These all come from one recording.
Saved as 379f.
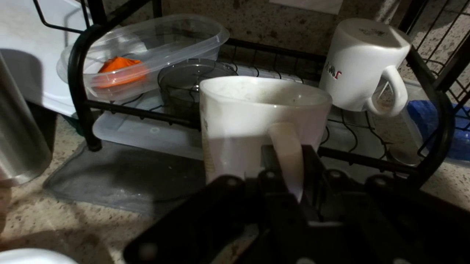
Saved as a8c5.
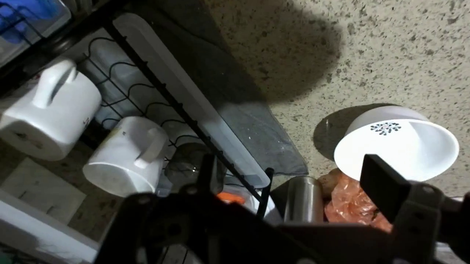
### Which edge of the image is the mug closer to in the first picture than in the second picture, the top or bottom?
Top.

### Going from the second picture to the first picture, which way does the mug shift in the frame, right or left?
Right.

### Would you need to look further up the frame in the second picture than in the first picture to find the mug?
No.

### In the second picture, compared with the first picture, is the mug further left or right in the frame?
Left.

